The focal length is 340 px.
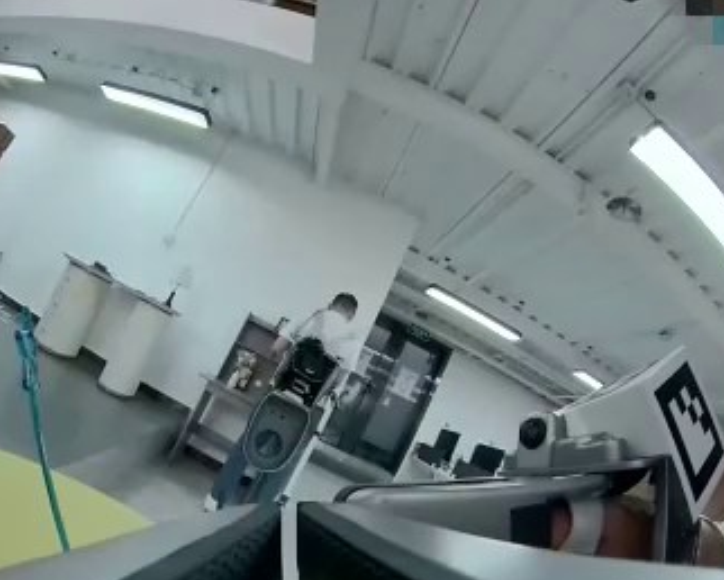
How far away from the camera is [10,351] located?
4.503 ft

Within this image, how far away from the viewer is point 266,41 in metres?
1.820

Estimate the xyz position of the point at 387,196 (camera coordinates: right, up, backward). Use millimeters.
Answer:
(247, 852, -3140)

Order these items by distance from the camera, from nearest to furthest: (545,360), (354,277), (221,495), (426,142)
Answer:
(221,495) < (426,142) < (354,277) < (545,360)

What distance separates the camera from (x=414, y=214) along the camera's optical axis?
320.5 centimetres

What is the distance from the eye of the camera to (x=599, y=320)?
3370 millimetres

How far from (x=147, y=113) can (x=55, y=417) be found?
10.306 ft

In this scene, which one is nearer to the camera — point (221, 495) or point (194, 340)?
point (221, 495)

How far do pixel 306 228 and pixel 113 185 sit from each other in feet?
6.271

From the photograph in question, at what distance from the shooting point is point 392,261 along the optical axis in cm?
304.3

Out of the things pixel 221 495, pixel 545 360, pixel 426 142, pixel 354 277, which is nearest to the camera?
pixel 221 495

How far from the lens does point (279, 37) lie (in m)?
1.845

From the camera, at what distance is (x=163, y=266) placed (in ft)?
8.415

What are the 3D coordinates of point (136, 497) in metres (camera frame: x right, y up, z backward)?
(-1.189, -1.122, -1.348)

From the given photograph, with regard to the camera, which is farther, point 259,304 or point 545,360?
point 545,360

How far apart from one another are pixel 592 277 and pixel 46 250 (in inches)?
196.09

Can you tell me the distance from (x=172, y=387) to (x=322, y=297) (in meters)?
1.450

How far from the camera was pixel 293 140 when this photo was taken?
2.884 meters

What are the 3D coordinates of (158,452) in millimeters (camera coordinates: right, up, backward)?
(-1330, -1081, -1815)

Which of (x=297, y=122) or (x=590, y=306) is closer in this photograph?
(x=297, y=122)

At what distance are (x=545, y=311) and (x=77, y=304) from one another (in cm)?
452.0

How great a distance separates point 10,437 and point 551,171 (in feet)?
9.927

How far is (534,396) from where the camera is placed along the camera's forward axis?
574.6 centimetres
